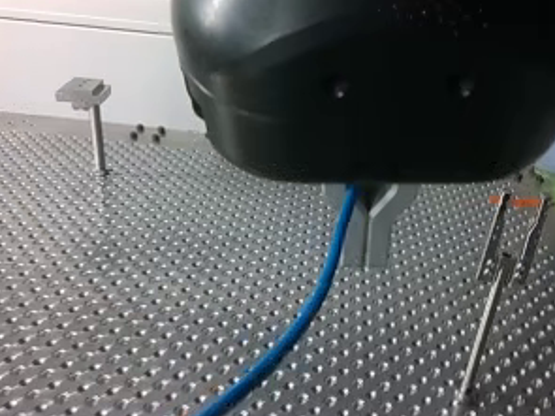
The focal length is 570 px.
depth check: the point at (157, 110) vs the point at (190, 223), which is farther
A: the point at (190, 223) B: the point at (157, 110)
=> B
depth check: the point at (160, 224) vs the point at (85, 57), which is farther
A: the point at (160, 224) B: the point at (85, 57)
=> B
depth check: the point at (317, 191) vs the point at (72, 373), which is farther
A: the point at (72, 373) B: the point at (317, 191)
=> B
